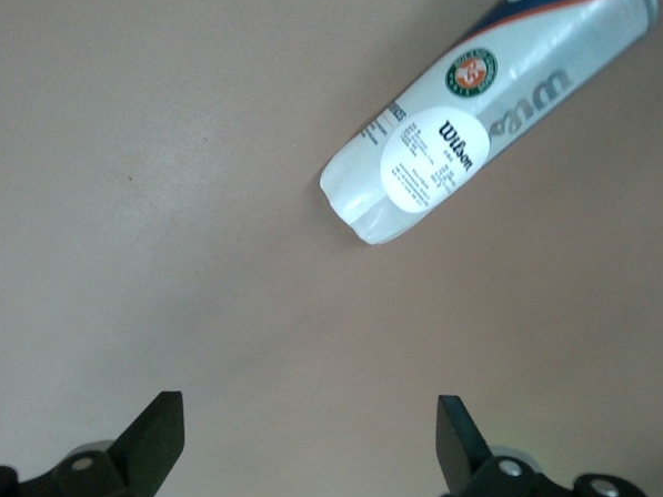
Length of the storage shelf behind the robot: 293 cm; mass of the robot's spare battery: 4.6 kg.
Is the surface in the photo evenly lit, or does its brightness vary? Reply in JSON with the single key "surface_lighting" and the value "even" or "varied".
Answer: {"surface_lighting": "varied"}
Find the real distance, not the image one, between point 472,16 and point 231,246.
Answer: 0.254 m.
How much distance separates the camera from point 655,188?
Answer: 0.349 m.
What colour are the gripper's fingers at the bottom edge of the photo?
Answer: The gripper's fingers are black.
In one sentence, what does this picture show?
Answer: A mostly white cylindrical container with a Wilson label lies on a plain beige-grey surface, with two dark gripper fingers at the bottom of the view.
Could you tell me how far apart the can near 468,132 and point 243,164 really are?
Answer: 0.172 m.
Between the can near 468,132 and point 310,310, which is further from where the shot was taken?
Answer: Point 310,310.
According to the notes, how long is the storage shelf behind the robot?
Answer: 293 cm
